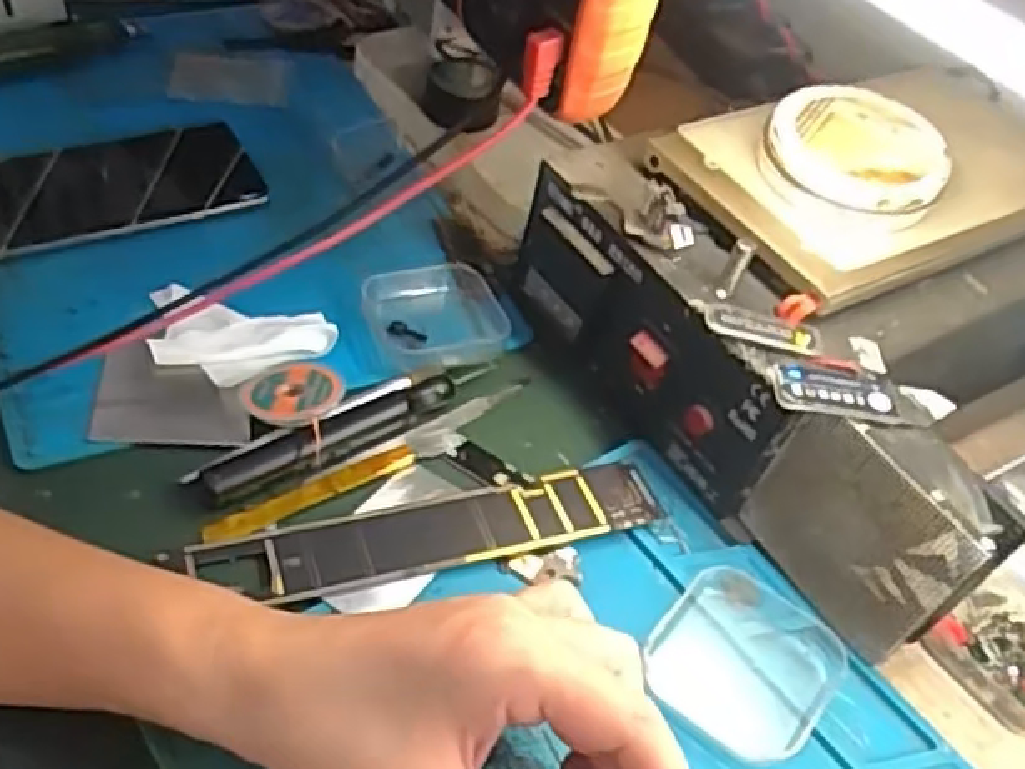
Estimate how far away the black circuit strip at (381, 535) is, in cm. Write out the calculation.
Edge pixels: (197, 579), (648, 490)
Real span ≈ 18.6 cm
Span in the image = √((648 - 197)² + (579 - 490)²) = 460 px
Focal length ≈ 1000 px
Depth = focal length · real span / span in the image = 1000 · 18.6 / 460 = 40.4 cm
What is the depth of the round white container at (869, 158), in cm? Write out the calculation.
Edge pixels: (771, 112), (945, 187)
Real span ≈ 7.9 cm
Span in the image = √((945 - 771)² + (187 - 112)²) = 189 px
Depth = focal length · real span / span in the image = 1000 · 7.9 / 189 = 41.8 cm
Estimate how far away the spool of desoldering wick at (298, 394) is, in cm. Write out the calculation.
Edge pixels: (246, 409), (340, 378)
Real span ≈ 4.4 cm
Span in the image = √((340 - 246)² + (409 - 378)²) = 99 px
Depth = focal length · real span / span in the image = 1000 · 4.4 / 99 = 44.4 cm
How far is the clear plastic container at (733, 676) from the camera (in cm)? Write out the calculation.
Edge pixels: (666, 611), (815, 726)
Real span ≈ 7.2 cm
Span in the image = √((815 - 666)² + (726 - 611)²) = 188 px
Depth = focal length · real span / span in the image = 1000 · 7.2 / 188 = 38.3 cm
